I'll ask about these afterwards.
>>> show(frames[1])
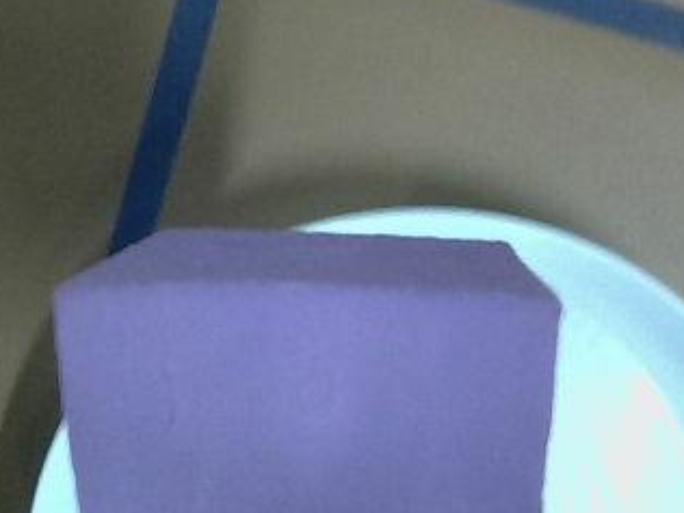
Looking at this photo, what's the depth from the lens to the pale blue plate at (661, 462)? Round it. approximately 27cm
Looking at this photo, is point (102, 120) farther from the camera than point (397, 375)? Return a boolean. true
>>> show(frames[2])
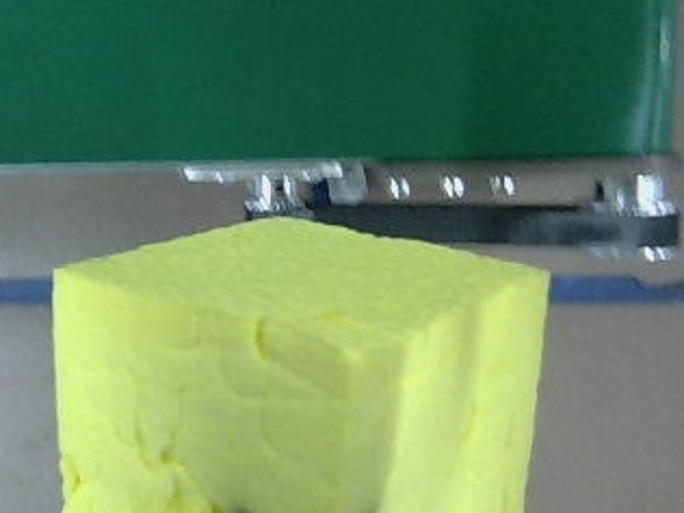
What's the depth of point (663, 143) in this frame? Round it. approximately 27cm
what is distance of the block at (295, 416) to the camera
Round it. approximately 15cm
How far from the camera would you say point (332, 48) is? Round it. approximately 27cm
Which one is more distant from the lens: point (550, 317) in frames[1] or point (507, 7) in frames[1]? point (507, 7) in frames[1]
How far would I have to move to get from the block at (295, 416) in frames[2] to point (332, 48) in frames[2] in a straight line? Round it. approximately 15cm
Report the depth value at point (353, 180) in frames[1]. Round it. approximately 25cm
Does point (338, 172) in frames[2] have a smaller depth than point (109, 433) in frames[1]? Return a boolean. false
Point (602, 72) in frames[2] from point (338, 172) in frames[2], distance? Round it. approximately 7cm
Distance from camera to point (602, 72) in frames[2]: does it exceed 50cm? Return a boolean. false
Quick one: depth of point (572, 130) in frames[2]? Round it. approximately 27cm
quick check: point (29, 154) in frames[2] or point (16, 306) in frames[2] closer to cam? point (29, 154) in frames[2]
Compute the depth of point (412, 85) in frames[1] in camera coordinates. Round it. approximately 25cm
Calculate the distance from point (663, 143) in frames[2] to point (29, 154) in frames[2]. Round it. approximately 17cm
